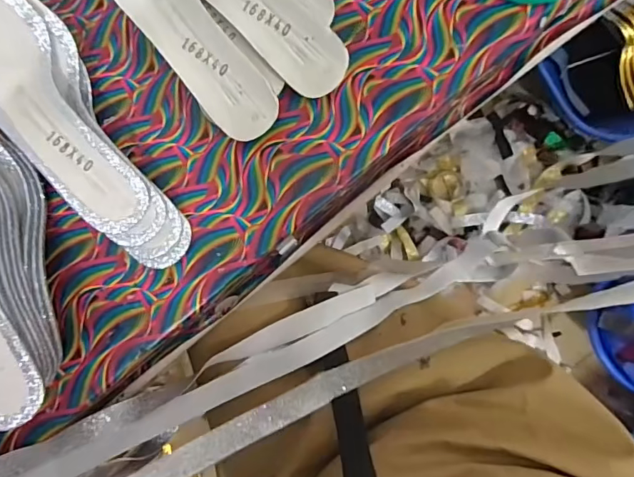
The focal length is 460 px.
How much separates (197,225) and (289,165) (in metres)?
0.094

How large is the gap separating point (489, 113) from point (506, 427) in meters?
0.817

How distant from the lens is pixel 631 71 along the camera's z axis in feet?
3.276

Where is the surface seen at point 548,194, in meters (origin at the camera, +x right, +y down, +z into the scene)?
(0.494, -0.100, 1.085)

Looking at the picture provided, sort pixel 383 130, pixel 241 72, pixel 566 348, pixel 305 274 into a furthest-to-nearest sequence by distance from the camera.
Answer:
pixel 566 348
pixel 305 274
pixel 383 130
pixel 241 72

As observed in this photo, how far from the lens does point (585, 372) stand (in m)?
1.099

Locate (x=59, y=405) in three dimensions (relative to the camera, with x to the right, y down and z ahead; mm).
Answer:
(-219, 140, 370)

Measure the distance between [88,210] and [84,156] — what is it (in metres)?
0.042

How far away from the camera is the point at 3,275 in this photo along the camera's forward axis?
12.27 inches

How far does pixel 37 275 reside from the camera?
1.151 feet

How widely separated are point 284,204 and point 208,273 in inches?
3.37

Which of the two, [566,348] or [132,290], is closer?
[132,290]

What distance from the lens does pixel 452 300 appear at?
3.501 ft

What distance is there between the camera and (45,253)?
1.191ft

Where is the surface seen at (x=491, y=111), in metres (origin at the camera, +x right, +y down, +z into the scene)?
(0.376, -0.285, 1.065)

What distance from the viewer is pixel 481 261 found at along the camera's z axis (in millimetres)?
592

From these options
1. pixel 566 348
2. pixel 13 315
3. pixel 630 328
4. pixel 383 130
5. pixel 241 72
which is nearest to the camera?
pixel 13 315

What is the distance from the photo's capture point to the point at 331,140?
0.390 metres

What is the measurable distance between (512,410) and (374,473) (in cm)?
13.2

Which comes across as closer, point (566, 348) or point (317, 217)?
point (317, 217)

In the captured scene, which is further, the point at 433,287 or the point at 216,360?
the point at 433,287

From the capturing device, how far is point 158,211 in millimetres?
356

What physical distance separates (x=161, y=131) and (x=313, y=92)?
0.451 ft
